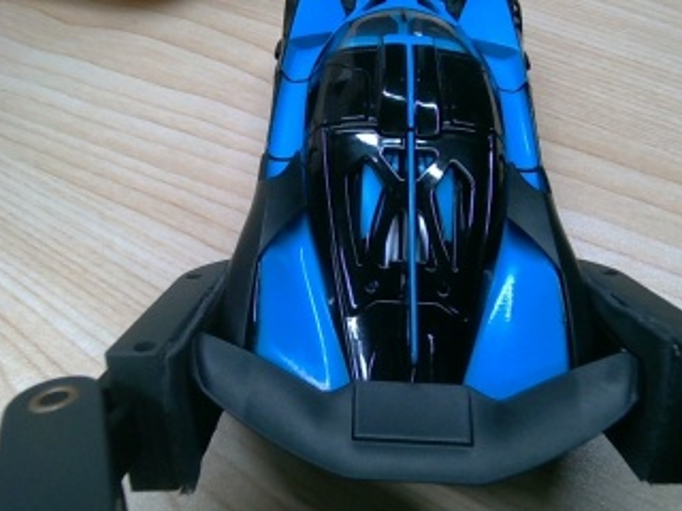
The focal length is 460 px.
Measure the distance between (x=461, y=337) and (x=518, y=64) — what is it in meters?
0.07

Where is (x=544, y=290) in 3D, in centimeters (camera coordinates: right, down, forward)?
(3.3, 0.6, 7.3)

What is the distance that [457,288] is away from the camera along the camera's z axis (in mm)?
73

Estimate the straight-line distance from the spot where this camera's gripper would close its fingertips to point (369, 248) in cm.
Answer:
3.9

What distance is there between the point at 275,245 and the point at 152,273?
2.13 inches

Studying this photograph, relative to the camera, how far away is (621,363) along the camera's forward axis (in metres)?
0.06

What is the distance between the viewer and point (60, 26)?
0.17m

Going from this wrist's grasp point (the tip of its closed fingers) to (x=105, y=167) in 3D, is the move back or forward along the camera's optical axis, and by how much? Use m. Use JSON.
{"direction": "forward", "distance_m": 0.022}

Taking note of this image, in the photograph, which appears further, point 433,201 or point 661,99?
point 661,99

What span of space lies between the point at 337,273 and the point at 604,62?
136 millimetres

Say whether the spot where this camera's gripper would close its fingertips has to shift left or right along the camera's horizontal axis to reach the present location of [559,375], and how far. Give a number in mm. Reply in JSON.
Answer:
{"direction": "right", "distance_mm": 18}

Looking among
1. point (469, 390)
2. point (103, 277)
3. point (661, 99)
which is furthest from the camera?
point (661, 99)

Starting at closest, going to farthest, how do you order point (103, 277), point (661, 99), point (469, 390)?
point (469, 390), point (103, 277), point (661, 99)

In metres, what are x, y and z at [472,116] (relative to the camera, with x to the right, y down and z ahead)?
(0.024, -0.026, 0.085)

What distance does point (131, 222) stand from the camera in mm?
124

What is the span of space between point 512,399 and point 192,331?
46 millimetres

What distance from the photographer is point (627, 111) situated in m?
0.14

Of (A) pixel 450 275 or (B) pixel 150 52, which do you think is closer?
(A) pixel 450 275

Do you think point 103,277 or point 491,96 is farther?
point 103,277

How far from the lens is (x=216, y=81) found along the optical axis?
151 mm

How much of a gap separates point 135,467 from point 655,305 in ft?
0.26

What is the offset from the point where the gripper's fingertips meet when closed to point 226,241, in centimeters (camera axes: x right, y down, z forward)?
(-4.2, -1.0, 0.8)

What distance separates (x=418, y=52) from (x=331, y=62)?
1.8 cm

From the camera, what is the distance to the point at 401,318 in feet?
0.23

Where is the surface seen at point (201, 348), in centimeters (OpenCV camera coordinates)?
(-2.0, 1.3, 6.7)

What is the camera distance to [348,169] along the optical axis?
0.260ft

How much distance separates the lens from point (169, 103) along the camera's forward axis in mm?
147
